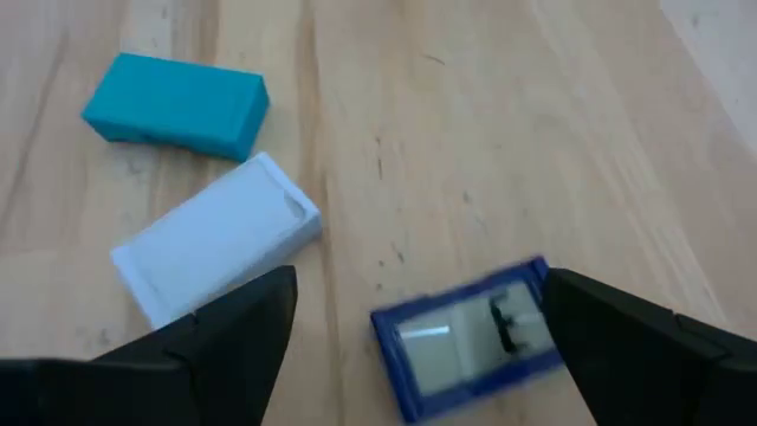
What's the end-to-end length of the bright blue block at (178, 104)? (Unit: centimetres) I'd guess 6 cm.
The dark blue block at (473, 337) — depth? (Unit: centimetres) About 12 cm.
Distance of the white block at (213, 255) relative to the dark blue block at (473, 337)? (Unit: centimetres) Around 9 cm, point to point.
